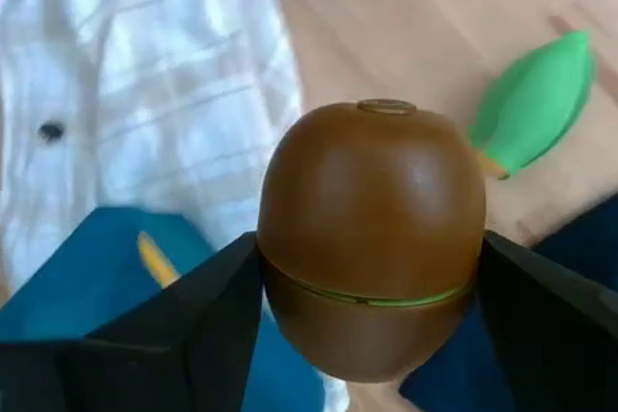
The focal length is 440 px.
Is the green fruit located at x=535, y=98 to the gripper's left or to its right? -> Right
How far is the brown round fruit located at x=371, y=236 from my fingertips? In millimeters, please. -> Approximately 26mm
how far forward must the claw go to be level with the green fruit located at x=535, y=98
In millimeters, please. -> Approximately 138mm
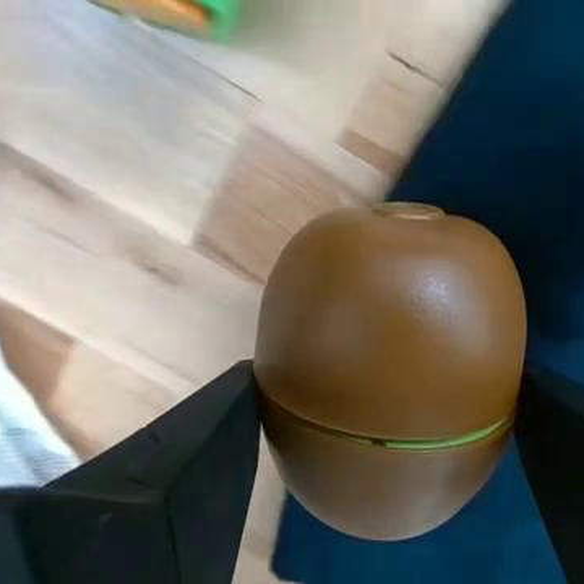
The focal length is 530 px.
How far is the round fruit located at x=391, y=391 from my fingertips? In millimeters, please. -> Approximately 26mm
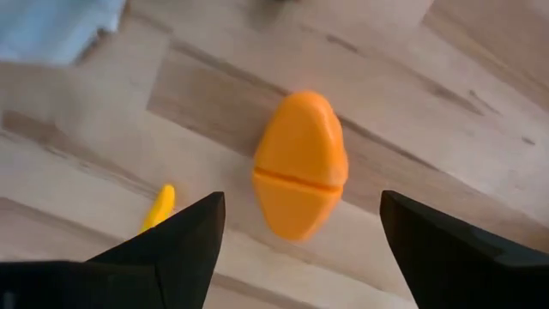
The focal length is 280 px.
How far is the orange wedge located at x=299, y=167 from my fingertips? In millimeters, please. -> Approximately 19mm
